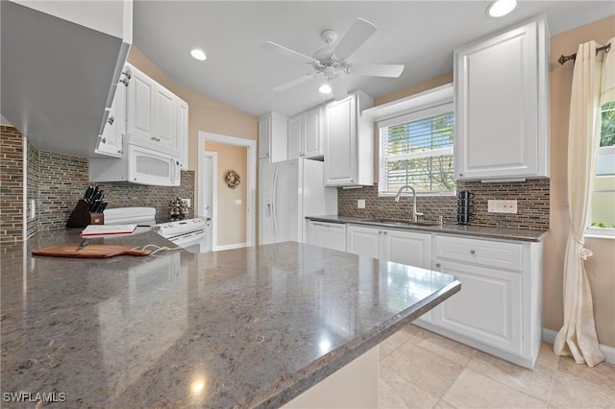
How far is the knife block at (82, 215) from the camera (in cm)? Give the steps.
Endpoints: (66, 221), (104, 221)
True size ~ 31.0 cm
Size in the image = 104 - 66 = 38 px
Focal length ~ 260 px
Depth = focal length * true size / size in the image = 260 * 31.0 / 38 = 212.1 cm
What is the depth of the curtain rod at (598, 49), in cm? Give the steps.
Endpoints: (557, 61), (610, 46)
True size ~ 40.6 cm
Size in the image = sqrt((610 - 557)**2 + (61 - 46)**2) = 55 px
Depth = focal length * true size / size in the image = 260 * 40.6 / 55 = 191.9 cm
